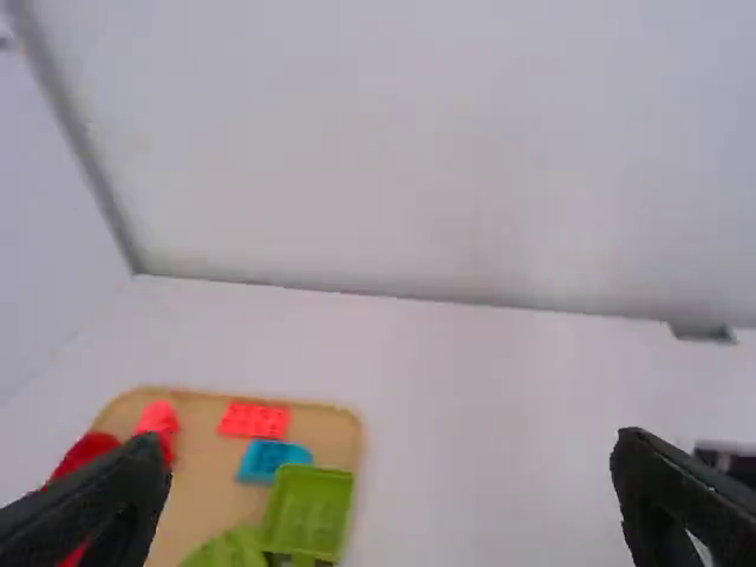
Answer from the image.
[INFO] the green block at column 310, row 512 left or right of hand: left
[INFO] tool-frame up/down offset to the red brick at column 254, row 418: 24.1 cm down
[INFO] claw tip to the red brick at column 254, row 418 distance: 39.0 cm
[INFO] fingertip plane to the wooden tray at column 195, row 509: 19.6 cm
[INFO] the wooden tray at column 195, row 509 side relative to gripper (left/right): left
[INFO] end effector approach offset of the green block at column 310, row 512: 17.6 cm
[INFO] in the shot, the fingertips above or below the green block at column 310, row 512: above
